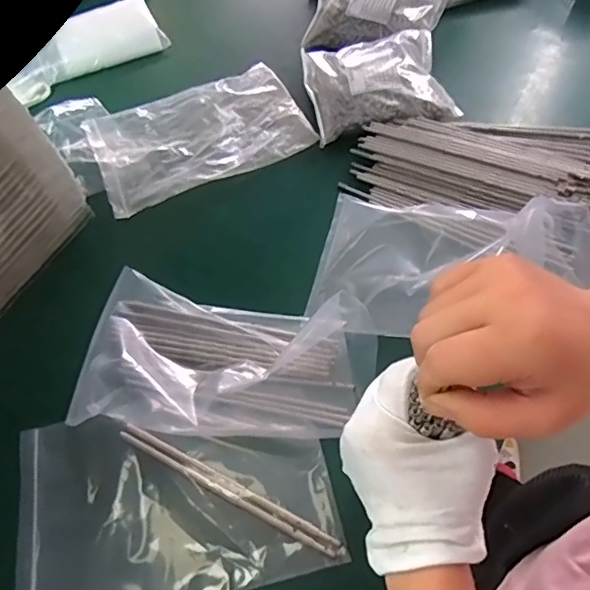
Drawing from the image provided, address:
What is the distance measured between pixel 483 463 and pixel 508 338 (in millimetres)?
90

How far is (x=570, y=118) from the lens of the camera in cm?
72.2

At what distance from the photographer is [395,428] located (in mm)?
279

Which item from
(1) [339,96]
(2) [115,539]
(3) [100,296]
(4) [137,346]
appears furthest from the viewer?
(1) [339,96]

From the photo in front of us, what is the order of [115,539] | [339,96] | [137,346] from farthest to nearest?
1. [339,96]
2. [137,346]
3. [115,539]

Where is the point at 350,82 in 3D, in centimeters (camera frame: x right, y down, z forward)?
(7.6, -29.0, 72.1)

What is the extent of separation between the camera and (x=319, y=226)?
0.653 m

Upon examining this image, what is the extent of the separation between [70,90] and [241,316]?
19.51 inches

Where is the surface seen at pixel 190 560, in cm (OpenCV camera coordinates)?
(-9.6, 24.2, 48.1)

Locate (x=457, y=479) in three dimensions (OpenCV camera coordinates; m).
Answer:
(0.084, 0.096, 0.274)

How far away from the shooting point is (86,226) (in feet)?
2.220

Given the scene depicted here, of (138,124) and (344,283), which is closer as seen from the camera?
(344,283)

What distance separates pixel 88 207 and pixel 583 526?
0.619 m

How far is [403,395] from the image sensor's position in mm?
286

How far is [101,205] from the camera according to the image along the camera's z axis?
26.85 inches

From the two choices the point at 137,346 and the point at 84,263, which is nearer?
the point at 137,346

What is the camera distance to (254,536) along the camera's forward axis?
19.31 inches

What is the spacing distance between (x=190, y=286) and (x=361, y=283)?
19.4 centimetres

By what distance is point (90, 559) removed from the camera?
49.5cm

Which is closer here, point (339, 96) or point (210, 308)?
point (210, 308)

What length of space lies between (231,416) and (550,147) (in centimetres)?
51.5

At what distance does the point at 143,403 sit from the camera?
1.779 feet

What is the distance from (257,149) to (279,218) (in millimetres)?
117
